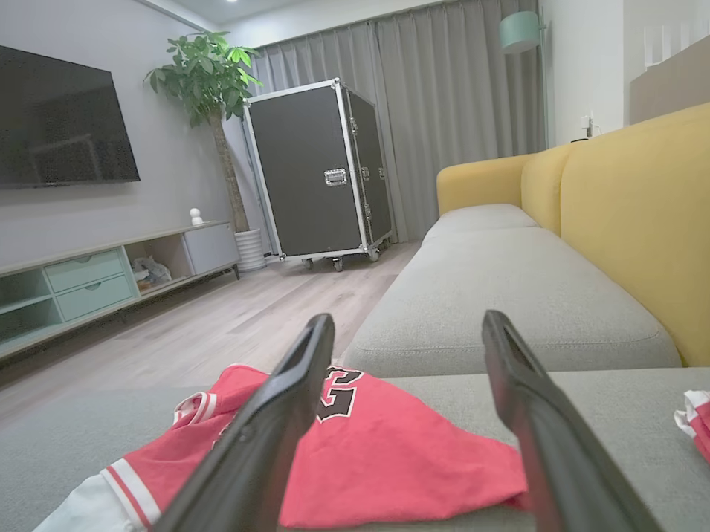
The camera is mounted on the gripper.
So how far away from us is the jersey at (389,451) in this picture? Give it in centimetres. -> 27.6 centimetres from the camera.
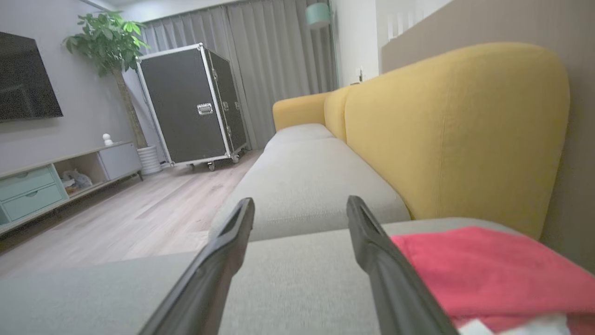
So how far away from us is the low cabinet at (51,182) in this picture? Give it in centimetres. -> 174.5 centimetres from the camera.
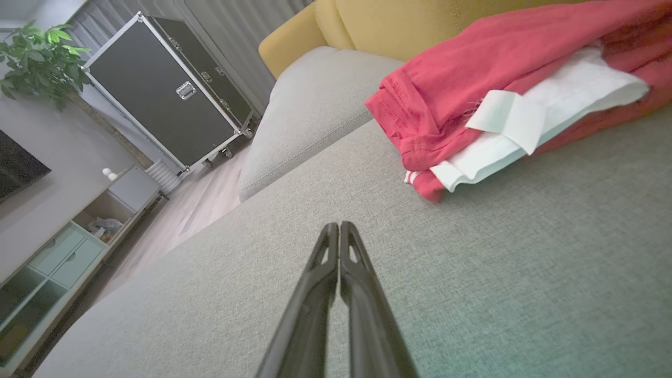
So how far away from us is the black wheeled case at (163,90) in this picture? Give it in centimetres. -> 220.3 centimetres from the camera.
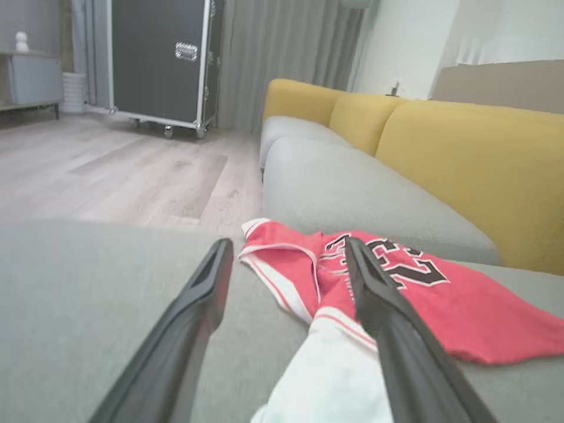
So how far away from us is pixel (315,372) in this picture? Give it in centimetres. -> 18.8 centimetres from the camera.
